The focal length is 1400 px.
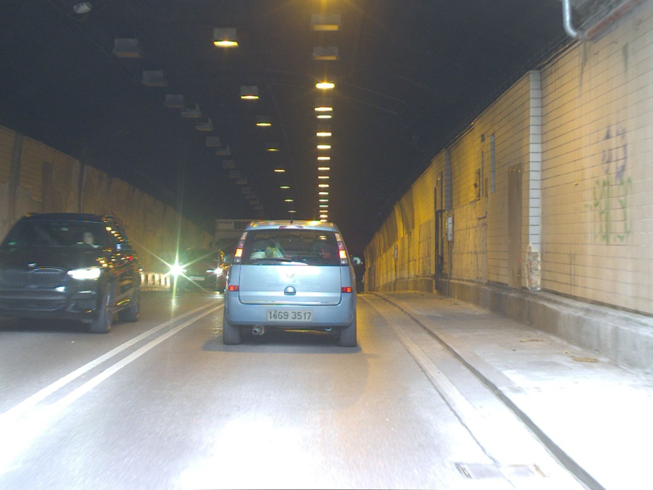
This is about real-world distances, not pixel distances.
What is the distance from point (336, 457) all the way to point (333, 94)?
88.7 ft

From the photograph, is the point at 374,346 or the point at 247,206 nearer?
the point at 374,346

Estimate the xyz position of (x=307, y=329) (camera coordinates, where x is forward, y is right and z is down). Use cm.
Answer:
(1653, -22, 99)

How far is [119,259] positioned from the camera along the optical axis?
19.6 metres

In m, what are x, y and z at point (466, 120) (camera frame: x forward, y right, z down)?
(32.13, 3.21, -2.84)

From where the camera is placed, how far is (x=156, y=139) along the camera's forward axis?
43.5 meters

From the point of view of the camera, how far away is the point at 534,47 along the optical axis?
20845 millimetres

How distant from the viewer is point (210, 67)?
32034 mm

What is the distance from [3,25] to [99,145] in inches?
658

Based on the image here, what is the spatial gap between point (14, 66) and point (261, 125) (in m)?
21.0

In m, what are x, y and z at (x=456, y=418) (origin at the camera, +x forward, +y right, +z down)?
(11.12, 1.03, 1.37)

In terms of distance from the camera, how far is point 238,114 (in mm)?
42639

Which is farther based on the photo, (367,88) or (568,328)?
(367,88)

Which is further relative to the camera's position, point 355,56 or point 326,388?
point 355,56

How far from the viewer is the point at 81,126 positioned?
3538 centimetres

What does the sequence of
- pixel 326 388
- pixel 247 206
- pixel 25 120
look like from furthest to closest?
pixel 247 206, pixel 25 120, pixel 326 388

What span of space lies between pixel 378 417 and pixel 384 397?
1214mm

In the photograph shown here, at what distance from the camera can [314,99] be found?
3774 centimetres

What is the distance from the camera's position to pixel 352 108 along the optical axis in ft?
125

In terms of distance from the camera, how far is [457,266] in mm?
34069

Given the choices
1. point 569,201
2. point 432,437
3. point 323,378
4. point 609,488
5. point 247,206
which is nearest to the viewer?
point 609,488

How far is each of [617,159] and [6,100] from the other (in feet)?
53.3

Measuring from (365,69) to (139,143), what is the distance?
14.6 metres
